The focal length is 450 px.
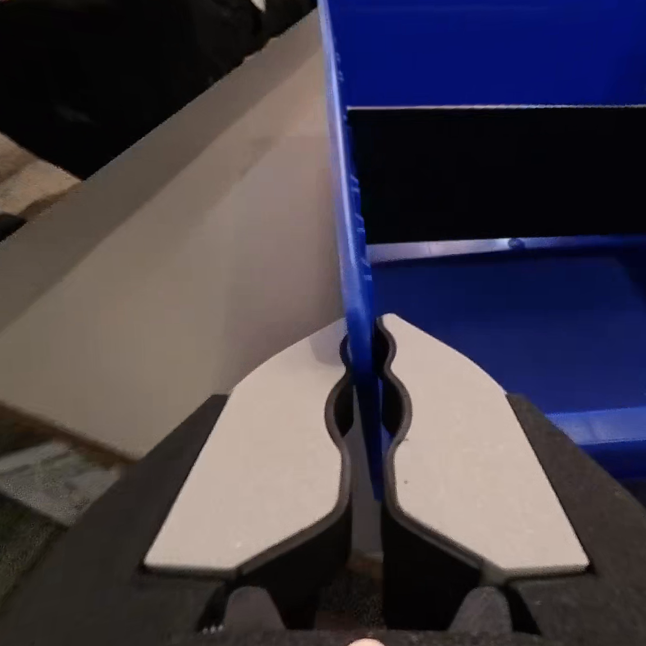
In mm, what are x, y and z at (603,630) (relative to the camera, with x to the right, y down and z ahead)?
(35, 38, 49)

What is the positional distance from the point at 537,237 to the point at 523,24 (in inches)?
5.82

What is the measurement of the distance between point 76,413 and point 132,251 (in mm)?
106

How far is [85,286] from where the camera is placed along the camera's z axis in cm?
26.0

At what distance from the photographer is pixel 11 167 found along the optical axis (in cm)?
177.9

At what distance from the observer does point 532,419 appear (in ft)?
0.272

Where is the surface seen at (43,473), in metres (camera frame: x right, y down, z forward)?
(-0.237, 0.134, 0.417)

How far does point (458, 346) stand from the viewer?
0.712 feet

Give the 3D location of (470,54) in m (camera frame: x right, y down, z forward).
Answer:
(0.101, -0.176, 0.303)

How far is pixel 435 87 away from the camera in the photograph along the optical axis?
0.319m

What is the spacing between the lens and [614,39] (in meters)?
0.286

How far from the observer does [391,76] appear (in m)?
0.315

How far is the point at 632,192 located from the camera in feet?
0.741

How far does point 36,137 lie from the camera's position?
1.124 metres
